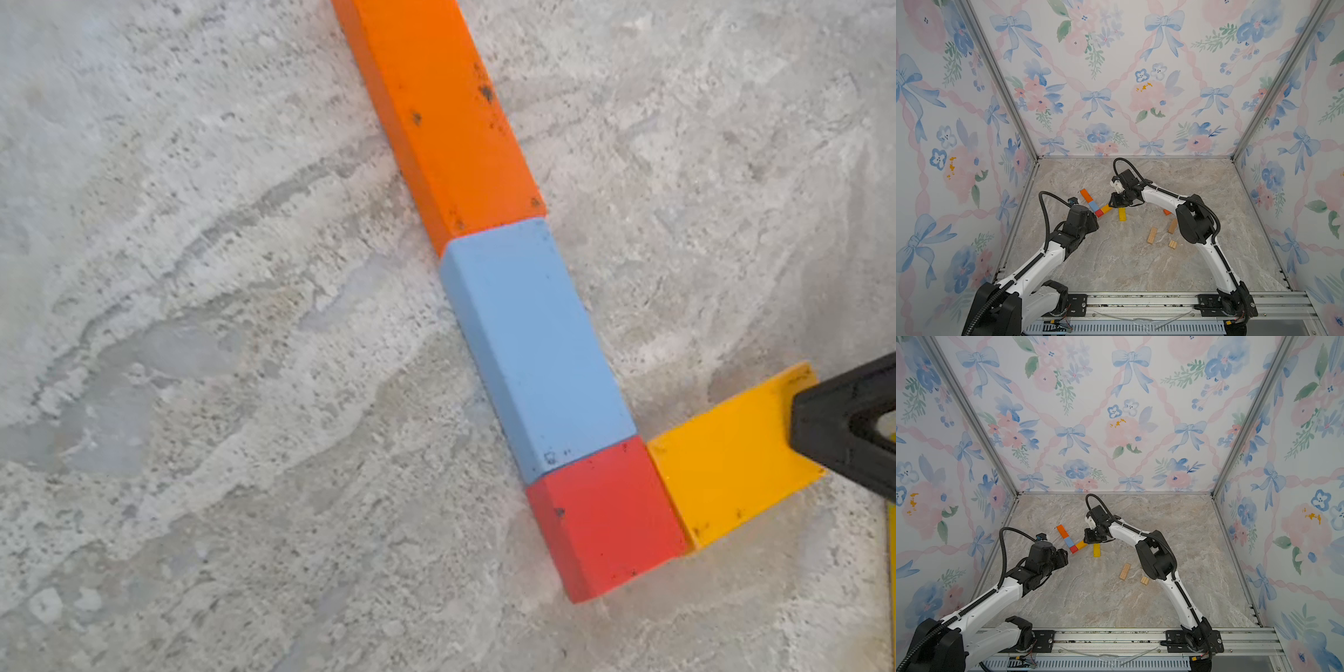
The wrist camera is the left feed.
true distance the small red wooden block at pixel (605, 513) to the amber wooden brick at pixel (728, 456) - 0.040 m
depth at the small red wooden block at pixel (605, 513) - 0.184 m
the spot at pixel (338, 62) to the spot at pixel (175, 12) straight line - 0.041 m
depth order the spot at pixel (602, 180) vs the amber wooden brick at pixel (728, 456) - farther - The spot at pixel (602, 180)
